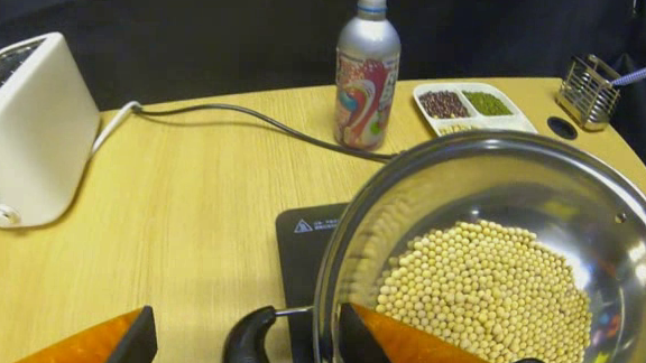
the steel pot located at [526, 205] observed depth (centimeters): 27.1
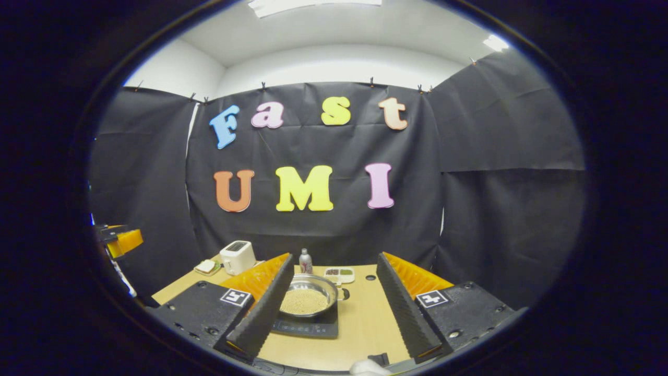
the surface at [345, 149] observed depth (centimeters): 103.9
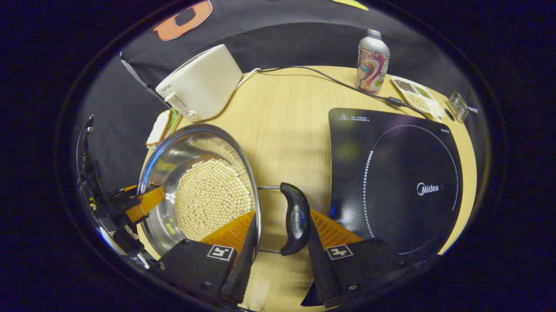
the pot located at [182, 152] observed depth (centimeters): 20.9
